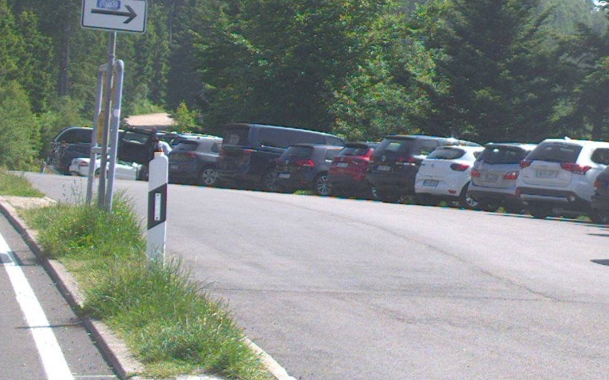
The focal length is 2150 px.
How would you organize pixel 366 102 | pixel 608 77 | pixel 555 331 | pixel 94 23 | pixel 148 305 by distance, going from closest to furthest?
pixel 148 305
pixel 555 331
pixel 94 23
pixel 608 77
pixel 366 102

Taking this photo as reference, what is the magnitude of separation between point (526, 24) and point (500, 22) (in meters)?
0.79

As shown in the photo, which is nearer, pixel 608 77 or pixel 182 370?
pixel 182 370

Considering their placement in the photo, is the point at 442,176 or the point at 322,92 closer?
the point at 442,176

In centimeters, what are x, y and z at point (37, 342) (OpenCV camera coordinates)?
(-165, 93, 1339)

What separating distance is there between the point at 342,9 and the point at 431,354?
5793 cm

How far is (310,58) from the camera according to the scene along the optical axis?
69777 millimetres

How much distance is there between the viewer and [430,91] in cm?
6696

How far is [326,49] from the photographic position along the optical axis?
72.2m

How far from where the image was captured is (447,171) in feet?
165

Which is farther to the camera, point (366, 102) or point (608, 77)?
point (366, 102)

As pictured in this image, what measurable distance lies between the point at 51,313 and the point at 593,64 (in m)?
50.8

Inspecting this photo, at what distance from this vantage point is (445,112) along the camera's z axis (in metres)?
64.0

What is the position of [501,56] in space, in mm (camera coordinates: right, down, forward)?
(5946, -4024, 64626)

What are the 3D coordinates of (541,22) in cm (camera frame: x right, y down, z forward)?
(713, -500, 6426)

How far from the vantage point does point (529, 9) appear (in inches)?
2501

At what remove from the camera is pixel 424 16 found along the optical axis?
7483 cm

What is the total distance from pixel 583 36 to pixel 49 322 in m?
52.0

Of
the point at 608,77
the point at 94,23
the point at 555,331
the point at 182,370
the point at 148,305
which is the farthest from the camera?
the point at 608,77

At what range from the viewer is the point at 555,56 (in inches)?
2485

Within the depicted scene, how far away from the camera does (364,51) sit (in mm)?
71403

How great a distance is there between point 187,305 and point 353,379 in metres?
1.46

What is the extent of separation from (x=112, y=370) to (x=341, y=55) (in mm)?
60308
